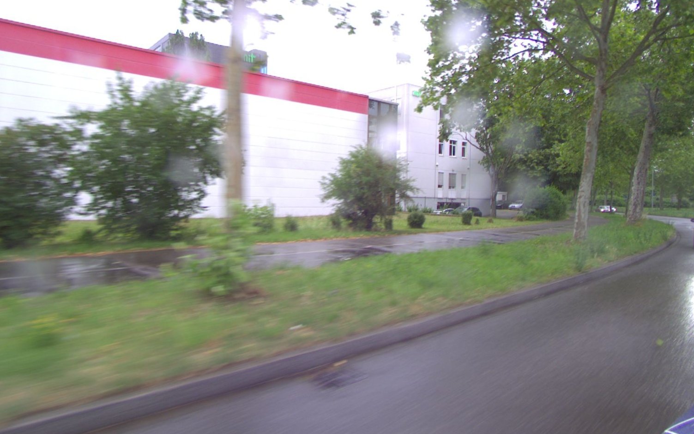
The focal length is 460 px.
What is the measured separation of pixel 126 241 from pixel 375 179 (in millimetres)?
10009

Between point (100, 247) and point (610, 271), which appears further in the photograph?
point (610, 271)

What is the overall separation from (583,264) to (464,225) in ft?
49.4

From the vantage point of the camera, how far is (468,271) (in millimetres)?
9501

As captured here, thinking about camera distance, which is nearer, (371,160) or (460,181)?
(371,160)

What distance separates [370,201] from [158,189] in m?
8.65

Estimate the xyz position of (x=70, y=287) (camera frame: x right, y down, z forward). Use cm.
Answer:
(-413, 102, 658)

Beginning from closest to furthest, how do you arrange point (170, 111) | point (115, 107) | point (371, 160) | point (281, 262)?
point (281, 262) < point (170, 111) < point (115, 107) < point (371, 160)

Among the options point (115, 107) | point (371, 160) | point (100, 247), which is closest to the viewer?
point (100, 247)

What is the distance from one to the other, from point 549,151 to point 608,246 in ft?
140

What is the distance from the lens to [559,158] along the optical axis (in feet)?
173

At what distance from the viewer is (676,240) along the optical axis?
21.7m

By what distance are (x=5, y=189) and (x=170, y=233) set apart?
4.26 meters

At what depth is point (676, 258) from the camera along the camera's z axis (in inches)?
578

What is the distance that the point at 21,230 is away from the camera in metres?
9.78

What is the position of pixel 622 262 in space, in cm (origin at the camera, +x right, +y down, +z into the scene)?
(715, 112, 1256)

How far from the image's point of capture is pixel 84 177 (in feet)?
38.4

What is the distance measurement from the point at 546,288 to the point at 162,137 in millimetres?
9680

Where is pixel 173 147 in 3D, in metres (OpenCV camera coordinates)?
(-5.07, -1.95, 12.99)

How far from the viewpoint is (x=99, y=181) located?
1099 cm

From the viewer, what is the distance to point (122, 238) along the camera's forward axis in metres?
12.7

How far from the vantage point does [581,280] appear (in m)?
10.0
